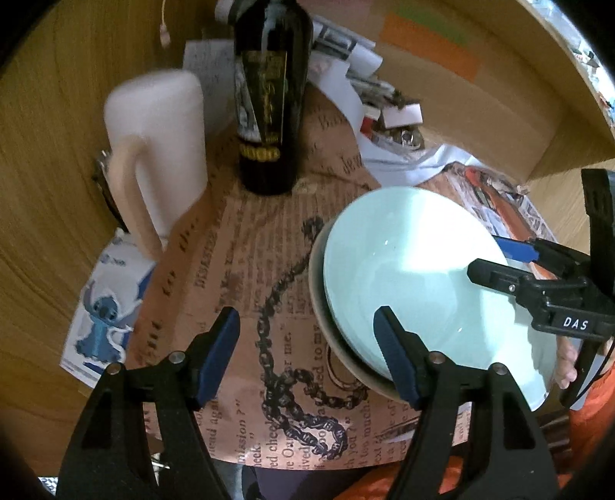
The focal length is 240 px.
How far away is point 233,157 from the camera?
0.867ft

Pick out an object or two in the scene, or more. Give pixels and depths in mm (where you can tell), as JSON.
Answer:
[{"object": "pale green bowl", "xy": [404, 269], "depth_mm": 174}, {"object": "pale pink lidded mug", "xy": [162, 154], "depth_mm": 135}, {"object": "brown newspaper-print sheet", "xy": [238, 277], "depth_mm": 197}, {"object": "dark wine bottle", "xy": [269, 115], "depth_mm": 190}, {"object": "counter", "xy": [50, 200]}]

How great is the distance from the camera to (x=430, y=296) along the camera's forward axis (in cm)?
16.3

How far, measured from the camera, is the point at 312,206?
10.02 inches

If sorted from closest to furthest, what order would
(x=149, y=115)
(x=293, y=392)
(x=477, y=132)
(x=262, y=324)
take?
(x=149, y=115) < (x=293, y=392) < (x=262, y=324) < (x=477, y=132)

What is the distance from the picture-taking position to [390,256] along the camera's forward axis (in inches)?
6.89

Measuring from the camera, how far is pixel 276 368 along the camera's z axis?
14.8 centimetres

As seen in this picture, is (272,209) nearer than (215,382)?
No

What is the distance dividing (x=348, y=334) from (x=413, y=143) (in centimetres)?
35.9

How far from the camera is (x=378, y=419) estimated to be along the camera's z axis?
0.437 feet

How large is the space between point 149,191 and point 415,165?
37.6cm

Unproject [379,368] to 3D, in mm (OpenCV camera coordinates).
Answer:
(35, 58, 100)

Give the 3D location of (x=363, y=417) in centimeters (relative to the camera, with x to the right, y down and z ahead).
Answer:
(4.0, 12.2, 13.3)

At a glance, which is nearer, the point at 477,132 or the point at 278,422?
the point at 278,422

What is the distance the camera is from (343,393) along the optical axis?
0.14 m

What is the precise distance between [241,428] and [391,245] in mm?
173

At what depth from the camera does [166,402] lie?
49mm

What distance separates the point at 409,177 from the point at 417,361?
331mm
